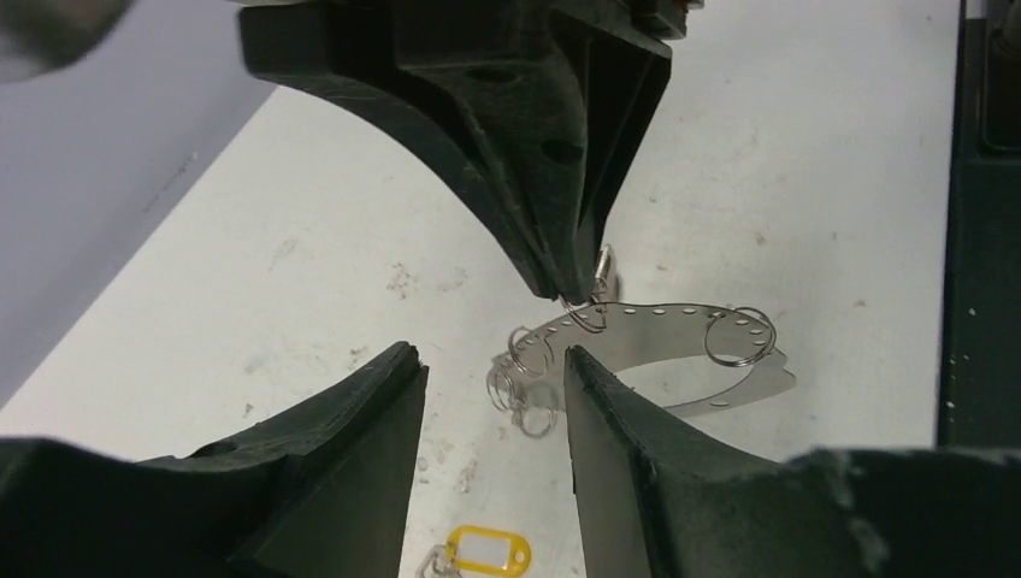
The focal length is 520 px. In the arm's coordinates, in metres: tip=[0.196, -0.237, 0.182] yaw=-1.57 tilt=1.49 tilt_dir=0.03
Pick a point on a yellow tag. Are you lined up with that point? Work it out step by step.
Yellow tag: pixel (487, 550)
Spot straight below the gripper: (489, 354)
Error right in the picture ≈ -0.059 m
Error up in the picture ≈ -0.025 m
Picture right, in the arm's axes = (cos(yaw), sin(yaw)) = (cos(-1.57), sin(-1.57)) = (0.001, -1.000)
Picture up, in the arm's axes = (-sin(yaw), cos(yaw)) = (1.000, 0.001)
Move = error right · picture right + error up · picture up = -0.059 · (0.001, -1.000) + (-0.025) · (1.000, 0.001) = (-0.025, 0.059) m
Target = tip + move = (0.196, -0.237) + (-0.025, 0.059) = (0.171, -0.178) m
Length of the move = √((-0.025)² + 0.059²) = 0.064 m
Lined up (within 0.02 m)? 0.064 ≥ 0.02, so no
